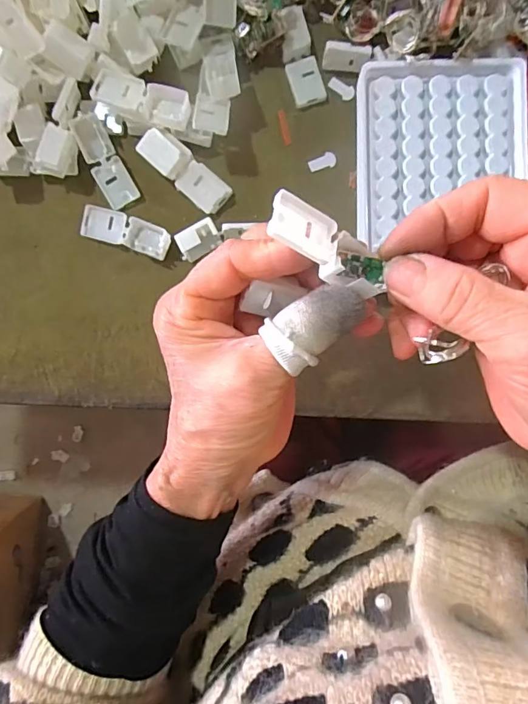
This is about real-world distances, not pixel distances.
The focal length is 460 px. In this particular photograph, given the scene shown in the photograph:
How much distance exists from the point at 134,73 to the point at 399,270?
0.209m

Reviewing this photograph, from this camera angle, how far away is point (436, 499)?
0.313m

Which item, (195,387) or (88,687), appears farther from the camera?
(88,687)

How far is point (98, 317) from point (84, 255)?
0.130ft

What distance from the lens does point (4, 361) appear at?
0.972 ft

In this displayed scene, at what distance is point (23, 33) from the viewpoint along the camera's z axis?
9.92 inches

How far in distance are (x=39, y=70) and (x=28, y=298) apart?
0.435ft

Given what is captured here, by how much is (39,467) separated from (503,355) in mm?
1070

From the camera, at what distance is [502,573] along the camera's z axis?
0.711 feet

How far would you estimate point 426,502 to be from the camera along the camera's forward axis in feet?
0.999

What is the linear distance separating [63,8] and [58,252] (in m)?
0.133

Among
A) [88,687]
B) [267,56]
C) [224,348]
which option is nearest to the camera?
[224,348]

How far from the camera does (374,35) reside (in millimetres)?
265

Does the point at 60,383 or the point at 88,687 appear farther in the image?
the point at 60,383

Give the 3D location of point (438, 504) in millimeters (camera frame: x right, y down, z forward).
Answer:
(117, 102, 309)

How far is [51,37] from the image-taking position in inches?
9.87

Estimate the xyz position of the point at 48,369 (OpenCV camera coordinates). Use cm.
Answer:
(-13.7, 1.1, 29.5)

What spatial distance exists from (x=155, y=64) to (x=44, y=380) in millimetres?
204

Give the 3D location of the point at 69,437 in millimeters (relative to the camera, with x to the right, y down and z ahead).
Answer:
(-432, 191, 1026)

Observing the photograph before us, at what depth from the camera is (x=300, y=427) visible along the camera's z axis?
0.385 m

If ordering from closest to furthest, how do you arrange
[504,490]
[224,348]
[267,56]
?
[224,348] → [267,56] → [504,490]

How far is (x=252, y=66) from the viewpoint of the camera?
0.943 ft

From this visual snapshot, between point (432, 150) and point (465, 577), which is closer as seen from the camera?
point (465, 577)
